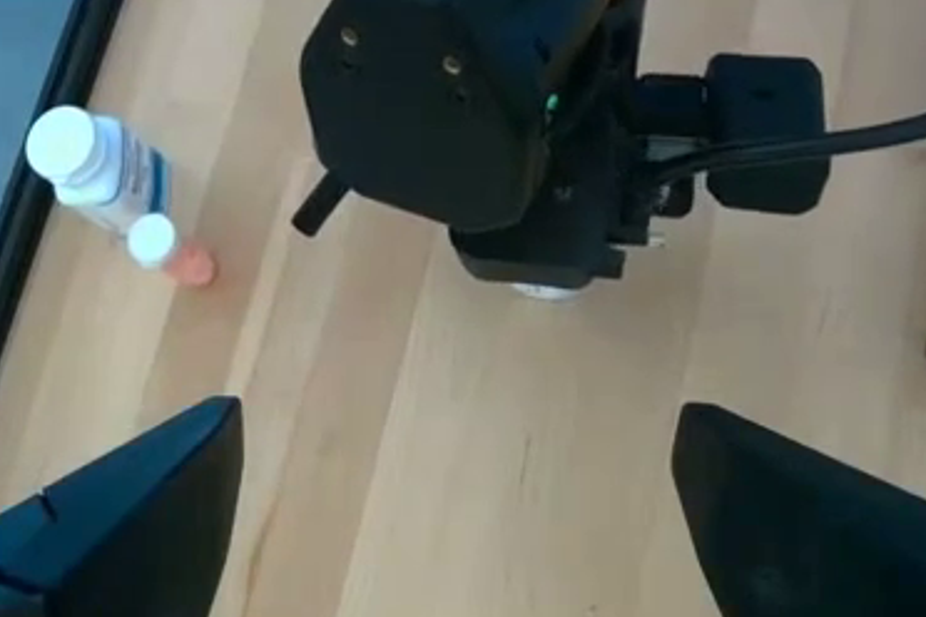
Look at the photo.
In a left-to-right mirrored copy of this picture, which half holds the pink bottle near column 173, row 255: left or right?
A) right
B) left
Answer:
A) right
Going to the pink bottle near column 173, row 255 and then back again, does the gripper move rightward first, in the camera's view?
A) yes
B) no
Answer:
B) no
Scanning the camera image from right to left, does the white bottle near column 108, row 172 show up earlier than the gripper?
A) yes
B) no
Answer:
B) no
